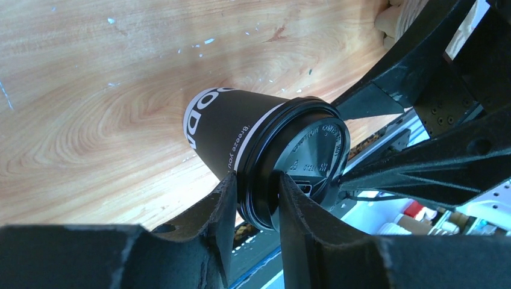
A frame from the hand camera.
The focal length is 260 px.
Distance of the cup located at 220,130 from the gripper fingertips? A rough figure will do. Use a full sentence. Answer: Measured at the fingertips, my distance to the cup located at 220,130 is 40 millimetres.
